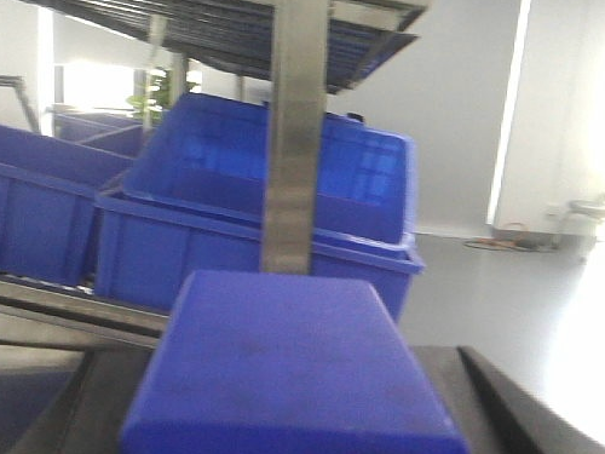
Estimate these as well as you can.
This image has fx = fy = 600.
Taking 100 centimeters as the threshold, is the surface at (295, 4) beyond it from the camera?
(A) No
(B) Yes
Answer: (A) No
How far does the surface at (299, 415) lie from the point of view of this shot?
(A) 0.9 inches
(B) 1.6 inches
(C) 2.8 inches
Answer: (C) 2.8 inches
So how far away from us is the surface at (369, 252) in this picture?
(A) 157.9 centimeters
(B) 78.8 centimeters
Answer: (B) 78.8 centimeters
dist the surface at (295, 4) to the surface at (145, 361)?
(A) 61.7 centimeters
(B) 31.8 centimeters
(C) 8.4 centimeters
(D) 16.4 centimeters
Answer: (A) 61.7 centimeters
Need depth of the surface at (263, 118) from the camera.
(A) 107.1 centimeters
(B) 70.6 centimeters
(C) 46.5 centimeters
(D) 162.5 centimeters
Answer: (A) 107.1 centimeters
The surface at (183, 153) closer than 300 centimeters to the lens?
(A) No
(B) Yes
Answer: (B) Yes
